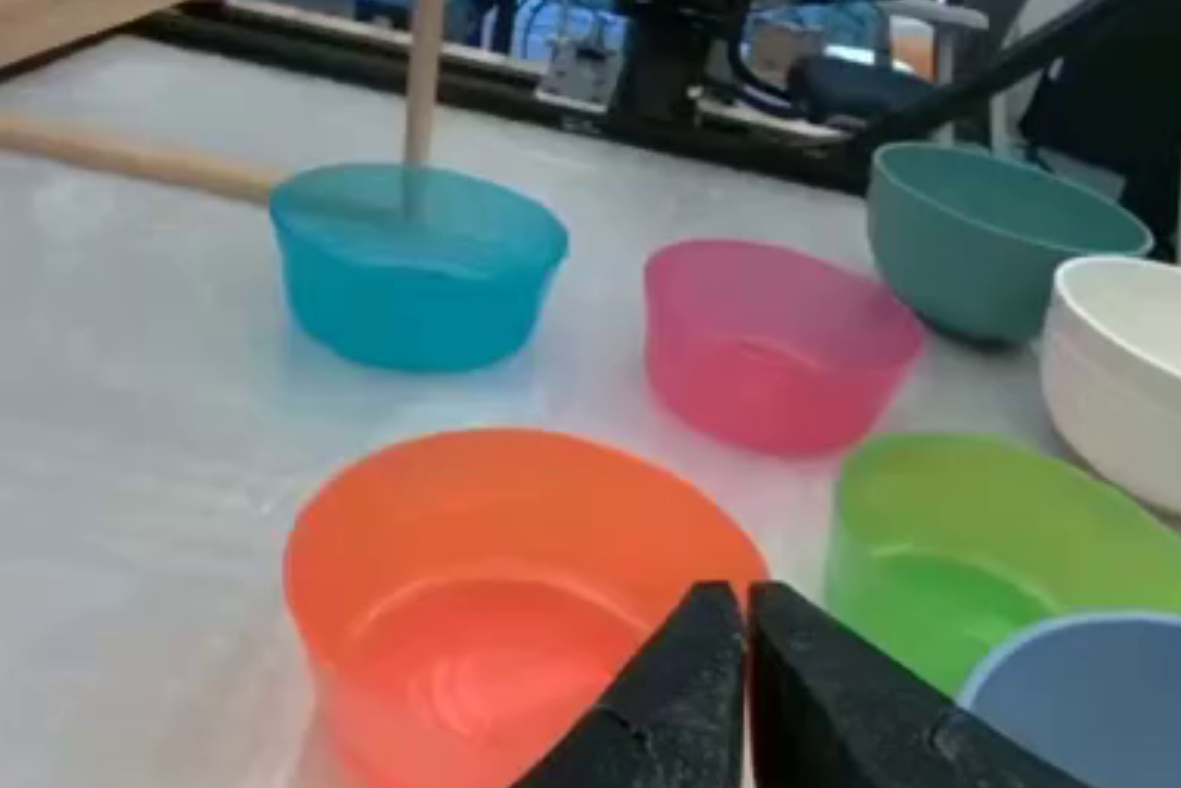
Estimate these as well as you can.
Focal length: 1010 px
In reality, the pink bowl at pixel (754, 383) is 10.2 cm wide.
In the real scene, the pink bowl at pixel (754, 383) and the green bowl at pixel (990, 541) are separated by 10.3 cm, point to point.
